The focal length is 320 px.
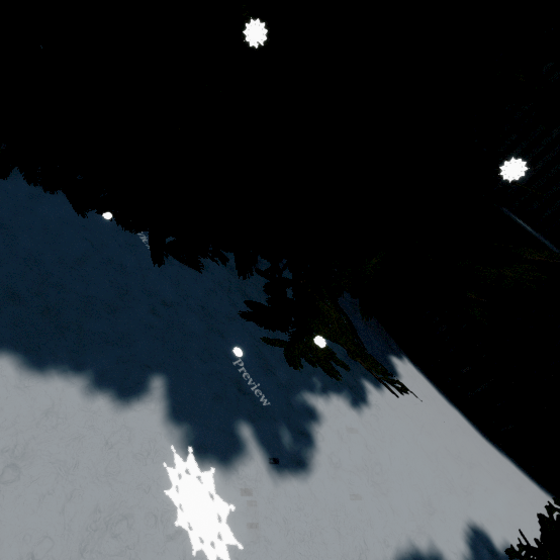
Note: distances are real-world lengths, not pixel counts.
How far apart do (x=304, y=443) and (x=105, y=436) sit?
201 cm

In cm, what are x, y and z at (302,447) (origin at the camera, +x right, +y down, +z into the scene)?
(24, 182, 350)

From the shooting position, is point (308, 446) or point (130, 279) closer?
point (308, 446)

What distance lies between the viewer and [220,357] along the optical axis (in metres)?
3.76

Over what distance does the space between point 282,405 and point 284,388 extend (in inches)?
9.5

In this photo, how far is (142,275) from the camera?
13.1 ft

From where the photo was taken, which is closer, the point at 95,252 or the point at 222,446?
the point at 222,446

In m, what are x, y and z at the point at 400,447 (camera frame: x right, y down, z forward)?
(1.60, 2.22, 4.31)

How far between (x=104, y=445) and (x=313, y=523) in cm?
200

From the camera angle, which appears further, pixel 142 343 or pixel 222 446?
pixel 142 343

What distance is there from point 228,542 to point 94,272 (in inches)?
149

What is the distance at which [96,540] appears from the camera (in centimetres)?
213

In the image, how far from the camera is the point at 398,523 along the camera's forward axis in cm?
348

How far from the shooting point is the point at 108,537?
7.15 ft

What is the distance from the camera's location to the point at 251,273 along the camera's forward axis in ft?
16.3

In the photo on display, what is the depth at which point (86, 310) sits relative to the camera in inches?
128

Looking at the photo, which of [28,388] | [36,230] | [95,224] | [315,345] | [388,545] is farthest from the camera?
[95,224]

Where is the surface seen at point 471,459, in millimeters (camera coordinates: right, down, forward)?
(2900, 2729, 4959)

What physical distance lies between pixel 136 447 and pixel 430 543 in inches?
130

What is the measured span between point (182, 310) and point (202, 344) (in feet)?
1.66

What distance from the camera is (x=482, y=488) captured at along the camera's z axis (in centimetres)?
462

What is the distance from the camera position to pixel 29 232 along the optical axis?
11.6 ft

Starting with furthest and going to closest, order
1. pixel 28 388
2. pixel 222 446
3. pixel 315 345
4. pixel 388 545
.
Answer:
pixel 388 545 → pixel 222 446 → pixel 28 388 → pixel 315 345
